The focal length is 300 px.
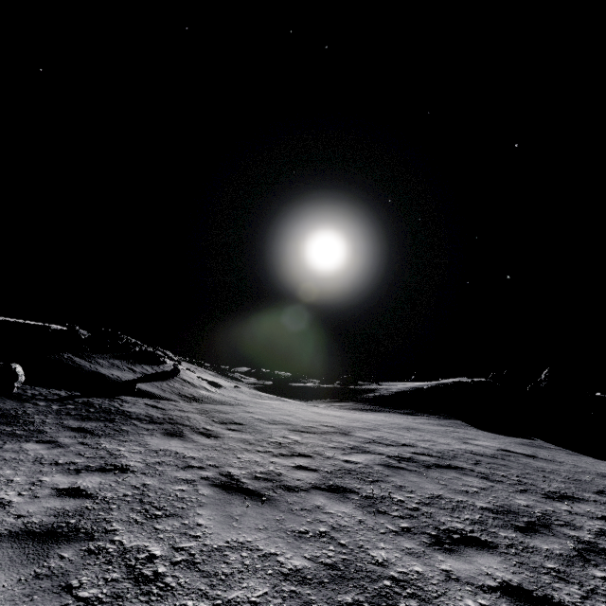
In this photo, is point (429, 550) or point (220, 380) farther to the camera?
point (220, 380)

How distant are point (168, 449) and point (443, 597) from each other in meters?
6.03

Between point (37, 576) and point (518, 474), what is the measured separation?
970 cm

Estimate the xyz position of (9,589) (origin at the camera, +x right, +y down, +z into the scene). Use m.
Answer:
(-2.51, 2.46, 2.60)

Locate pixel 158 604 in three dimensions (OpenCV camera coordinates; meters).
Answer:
(-1.25, 2.60, 2.62)

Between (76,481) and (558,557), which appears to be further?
(76,481)

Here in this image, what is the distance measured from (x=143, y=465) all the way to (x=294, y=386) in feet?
81.2

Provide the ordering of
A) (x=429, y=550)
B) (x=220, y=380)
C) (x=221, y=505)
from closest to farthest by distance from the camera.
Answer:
(x=429, y=550) < (x=221, y=505) < (x=220, y=380)

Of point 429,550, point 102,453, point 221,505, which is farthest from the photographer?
point 102,453

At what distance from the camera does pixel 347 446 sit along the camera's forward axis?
906cm

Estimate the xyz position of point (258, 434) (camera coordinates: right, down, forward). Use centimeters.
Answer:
(-144, 421, 973)

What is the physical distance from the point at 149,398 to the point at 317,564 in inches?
501

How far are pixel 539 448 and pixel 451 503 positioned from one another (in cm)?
900

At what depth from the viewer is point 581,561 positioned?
13.3 feet

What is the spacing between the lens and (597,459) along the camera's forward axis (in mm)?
10773

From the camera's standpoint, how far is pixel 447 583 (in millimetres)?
3320

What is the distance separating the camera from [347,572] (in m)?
3.32

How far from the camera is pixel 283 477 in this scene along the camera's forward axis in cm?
592

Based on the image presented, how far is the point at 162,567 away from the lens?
3.07m

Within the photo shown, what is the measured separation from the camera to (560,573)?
3744 mm

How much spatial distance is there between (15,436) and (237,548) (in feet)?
21.5

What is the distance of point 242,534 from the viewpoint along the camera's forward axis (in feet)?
12.5

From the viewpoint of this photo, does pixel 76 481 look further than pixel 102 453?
No
